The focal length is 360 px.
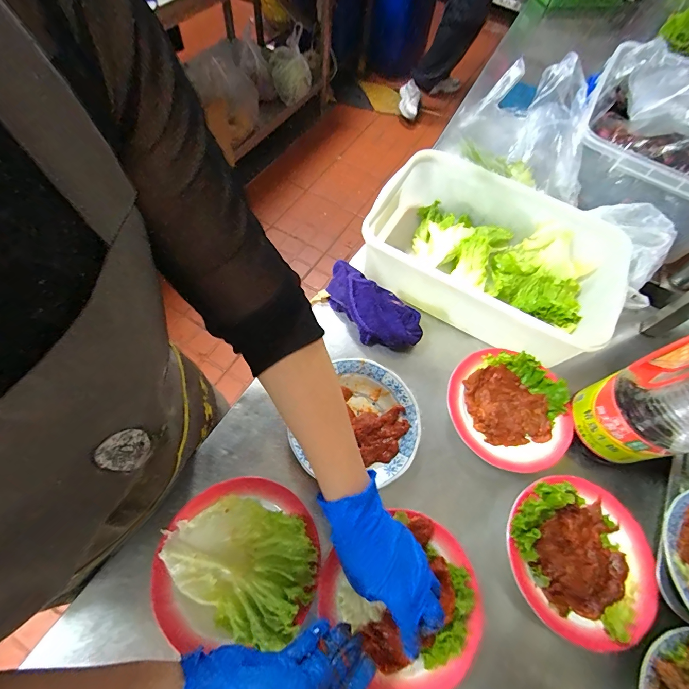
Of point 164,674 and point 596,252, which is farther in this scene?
point 596,252

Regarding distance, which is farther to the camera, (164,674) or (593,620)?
(593,620)

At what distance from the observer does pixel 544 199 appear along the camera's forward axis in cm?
54.4

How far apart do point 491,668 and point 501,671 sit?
0.036 ft

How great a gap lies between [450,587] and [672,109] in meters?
0.681

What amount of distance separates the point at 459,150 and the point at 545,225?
0.588ft

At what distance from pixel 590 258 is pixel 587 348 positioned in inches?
7.81

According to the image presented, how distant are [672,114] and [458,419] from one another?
19.89 inches

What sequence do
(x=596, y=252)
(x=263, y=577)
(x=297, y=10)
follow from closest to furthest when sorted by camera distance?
1. (x=263, y=577)
2. (x=596, y=252)
3. (x=297, y=10)

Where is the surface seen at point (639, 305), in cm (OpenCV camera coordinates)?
(48.9, -6.5, 59.2)

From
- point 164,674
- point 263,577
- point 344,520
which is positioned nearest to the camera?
point 164,674

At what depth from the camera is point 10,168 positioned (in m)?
0.137

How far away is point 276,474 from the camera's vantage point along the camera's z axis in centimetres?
44.6

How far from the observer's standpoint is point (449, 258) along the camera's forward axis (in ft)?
1.973

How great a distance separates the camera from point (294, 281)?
0.321 metres

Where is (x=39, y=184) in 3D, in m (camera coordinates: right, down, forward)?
(-0.125, -0.065, 0.146)

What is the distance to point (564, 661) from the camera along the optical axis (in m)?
0.387

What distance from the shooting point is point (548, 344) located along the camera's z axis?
473 mm

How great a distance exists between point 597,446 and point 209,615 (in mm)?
492

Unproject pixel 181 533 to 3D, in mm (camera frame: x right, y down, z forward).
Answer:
(-174, 202, 380)

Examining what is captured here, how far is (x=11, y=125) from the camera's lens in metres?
0.132

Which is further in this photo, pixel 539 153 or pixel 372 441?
pixel 539 153

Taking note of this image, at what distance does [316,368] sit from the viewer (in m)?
0.327
